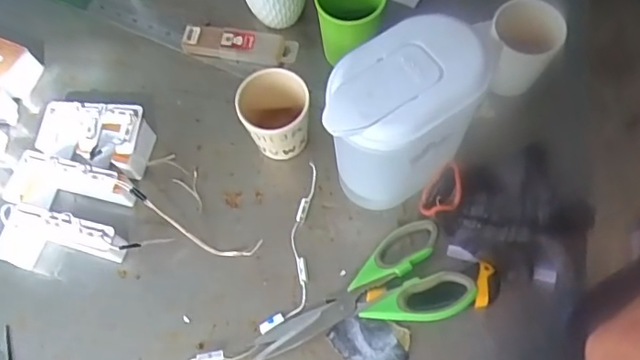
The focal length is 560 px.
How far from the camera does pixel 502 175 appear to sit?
1.884ft

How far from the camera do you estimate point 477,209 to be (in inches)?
22.19

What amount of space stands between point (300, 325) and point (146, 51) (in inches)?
15.24

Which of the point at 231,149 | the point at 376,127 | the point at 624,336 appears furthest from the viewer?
the point at 231,149

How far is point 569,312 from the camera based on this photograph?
53.1 cm

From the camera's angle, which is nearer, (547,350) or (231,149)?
(547,350)

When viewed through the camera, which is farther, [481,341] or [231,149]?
[231,149]

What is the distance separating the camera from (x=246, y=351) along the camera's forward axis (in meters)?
0.542

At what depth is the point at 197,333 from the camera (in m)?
0.556

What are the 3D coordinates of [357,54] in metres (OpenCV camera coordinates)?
(0.029, -0.098, 0.434)

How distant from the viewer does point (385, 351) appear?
0.535 meters

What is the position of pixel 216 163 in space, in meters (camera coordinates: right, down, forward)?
(-0.115, -0.019, 0.617)

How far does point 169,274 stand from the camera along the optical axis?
1.902ft

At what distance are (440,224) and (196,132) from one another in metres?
0.287

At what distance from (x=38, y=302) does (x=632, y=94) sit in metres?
1.554

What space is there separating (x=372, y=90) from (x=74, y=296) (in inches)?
15.05

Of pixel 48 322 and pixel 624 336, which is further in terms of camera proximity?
pixel 48 322

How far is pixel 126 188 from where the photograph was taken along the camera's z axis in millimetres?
574

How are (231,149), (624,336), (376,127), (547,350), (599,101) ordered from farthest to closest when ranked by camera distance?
(599,101)
(231,149)
(547,350)
(376,127)
(624,336)

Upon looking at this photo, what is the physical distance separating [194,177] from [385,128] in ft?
0.900

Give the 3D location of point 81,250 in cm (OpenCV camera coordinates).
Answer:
(-25.5, 7.6, 59.7)

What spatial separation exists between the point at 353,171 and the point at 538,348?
0.242m

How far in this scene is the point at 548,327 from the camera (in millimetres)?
531
